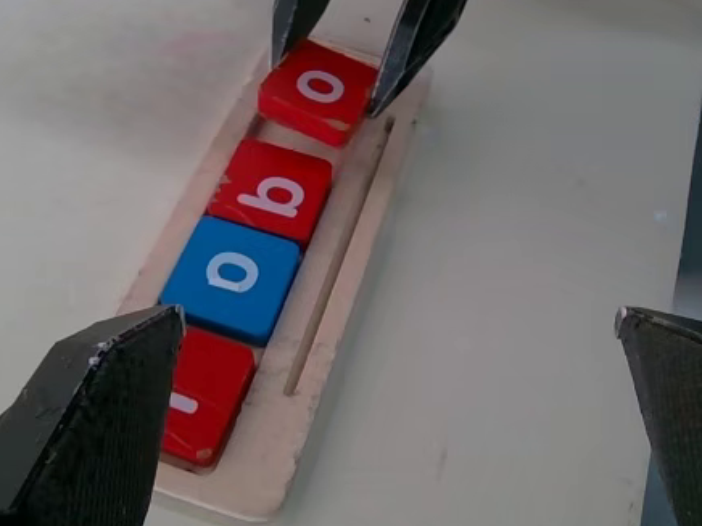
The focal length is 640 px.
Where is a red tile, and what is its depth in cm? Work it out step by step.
Pixel: (317, 92)
Edge pixels: (272, 72), (362, 110)
Span in pixels = √((362 − 272)² + (110 − 72)²) = 98 px
Actual span ≈ 3.0 cm
Distance from the camera = focal length × actual span / span in pixels = 640 × 3.0 / 98 = 19.6 cm
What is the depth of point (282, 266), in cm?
17.7
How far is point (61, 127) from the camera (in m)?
0.205
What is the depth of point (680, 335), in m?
0.085
